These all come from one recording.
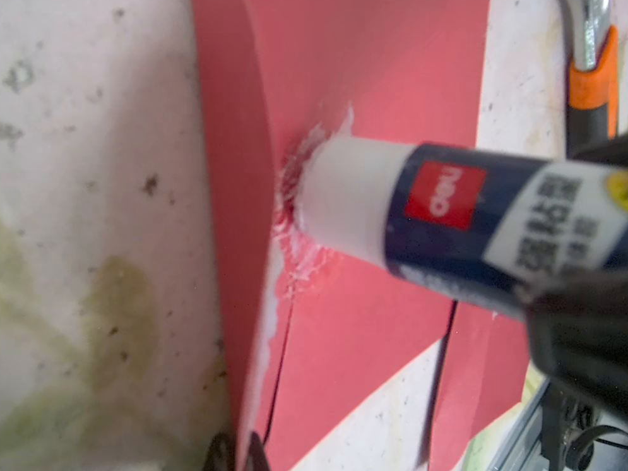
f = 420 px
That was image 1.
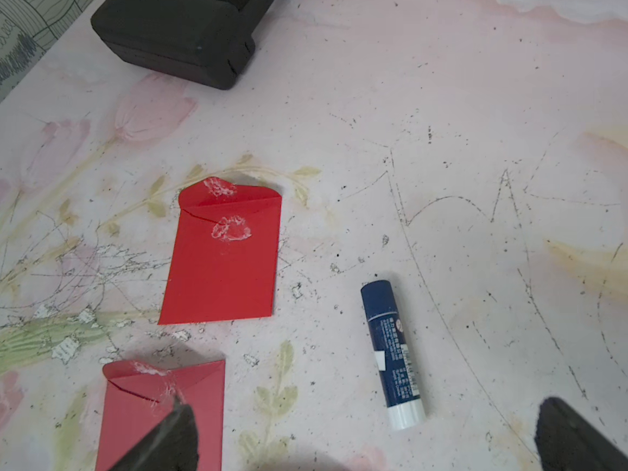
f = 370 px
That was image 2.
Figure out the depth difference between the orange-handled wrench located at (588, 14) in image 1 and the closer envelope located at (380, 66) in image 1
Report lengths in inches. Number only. 3.0
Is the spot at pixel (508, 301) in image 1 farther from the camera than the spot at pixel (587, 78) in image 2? No.
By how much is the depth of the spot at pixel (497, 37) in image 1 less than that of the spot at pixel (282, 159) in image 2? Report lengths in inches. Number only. 9.1
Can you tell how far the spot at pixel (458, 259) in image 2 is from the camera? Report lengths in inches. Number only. 11.5
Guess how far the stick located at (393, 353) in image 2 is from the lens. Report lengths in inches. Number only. 10.3
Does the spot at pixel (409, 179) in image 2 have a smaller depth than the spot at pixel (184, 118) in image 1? No.
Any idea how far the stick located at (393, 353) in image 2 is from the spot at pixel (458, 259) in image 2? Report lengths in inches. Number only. 3.7
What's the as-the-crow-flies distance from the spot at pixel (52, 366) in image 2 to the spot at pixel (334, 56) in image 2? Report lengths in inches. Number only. 16.0
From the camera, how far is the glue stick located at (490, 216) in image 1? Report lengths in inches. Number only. 2.8
